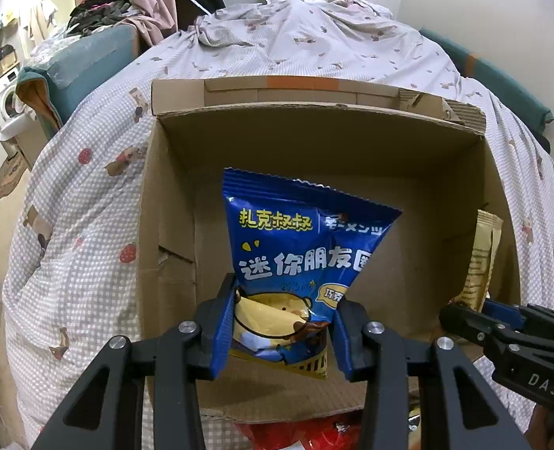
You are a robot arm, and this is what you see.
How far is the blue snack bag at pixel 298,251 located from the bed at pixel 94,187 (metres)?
0.302 m

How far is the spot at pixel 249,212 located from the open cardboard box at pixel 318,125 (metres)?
0.100 m

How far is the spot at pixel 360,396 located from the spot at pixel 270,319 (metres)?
0.081 m

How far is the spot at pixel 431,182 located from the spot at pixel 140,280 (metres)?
0.292 m

